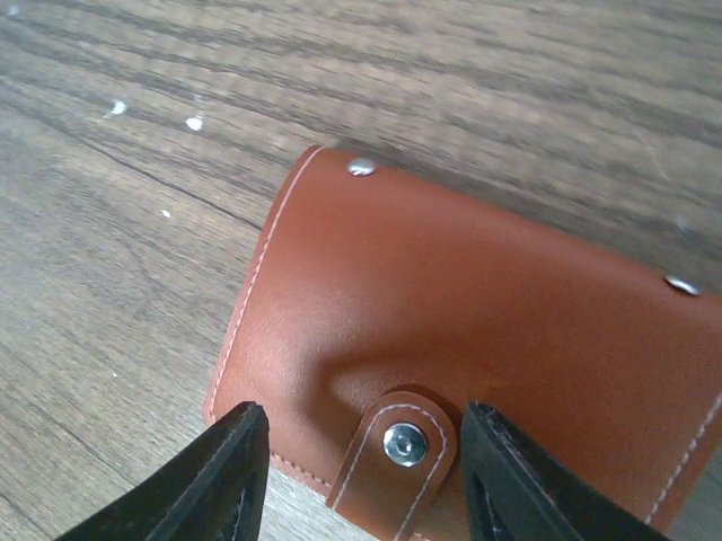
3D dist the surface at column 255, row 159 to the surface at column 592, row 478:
116 millimetres
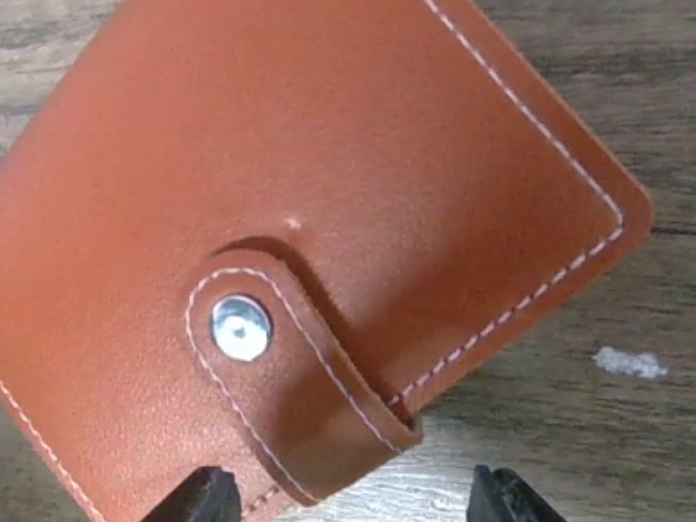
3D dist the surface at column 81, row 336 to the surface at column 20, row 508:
79 millimetres
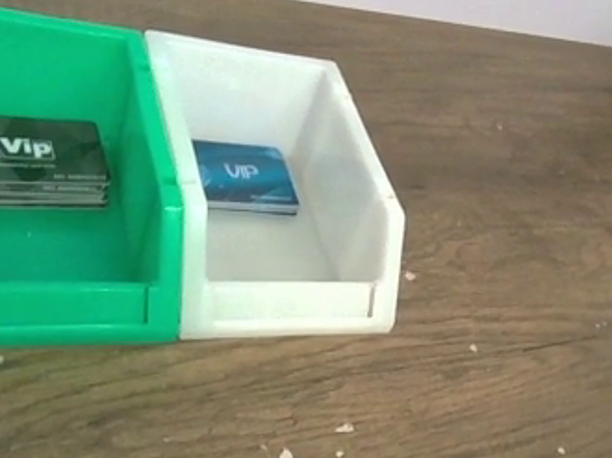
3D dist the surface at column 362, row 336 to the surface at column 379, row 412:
54 millimetres
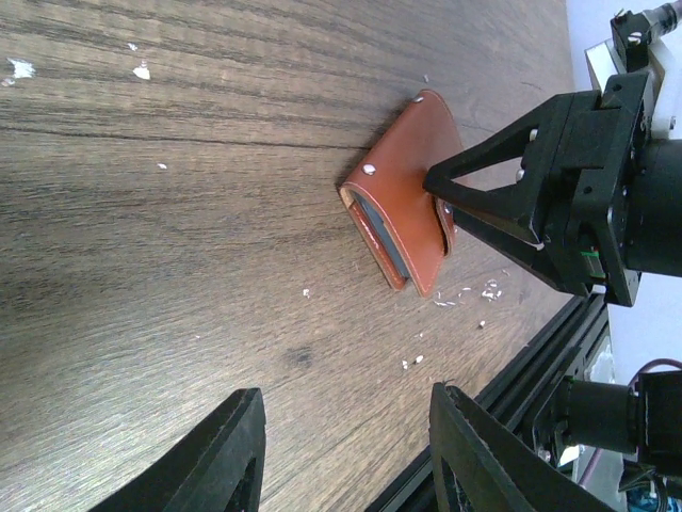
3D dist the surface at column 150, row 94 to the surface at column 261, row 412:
108 millimetres
